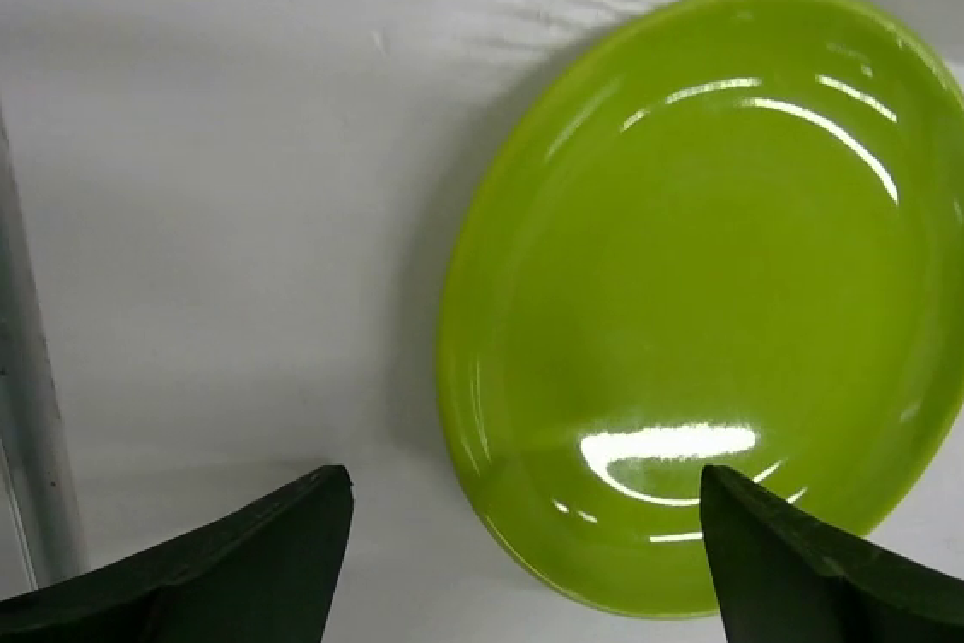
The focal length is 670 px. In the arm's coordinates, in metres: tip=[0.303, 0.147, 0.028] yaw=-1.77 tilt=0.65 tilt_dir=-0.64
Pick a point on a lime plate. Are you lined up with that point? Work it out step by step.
Lime plate: pixel (725, 260)
Where the gripper would land if it went straight down: (509, 465)
Offset right in the image ≈ 0.057 m
Offset up in the image ≈ 0.045 m
Image right, in the arm's axes = (cos(yaw), sin(yaw)) = (cos(-1.77), sin(-1.77)) = (-0.198, -0.980)
Image up, in the arm's axes = (-sin(yaw), cos(yaw)) = (0.980, -0.198)
Move = offset right × image right + offset up × image up = 0.057 × (-0.198, -0.980) + 0.045 × (0.980, -0.198) = (0.033, -0.065) m
New position = tip + move = (0.303, 0.147) + (0.033, -0.065) = (0.336, 0.082) m
Length of the move = √(0.033² + (-0.065)²) = 0.073 m
Lined up (within 0.02 m)? 0.073 ≥ 0.02, so no
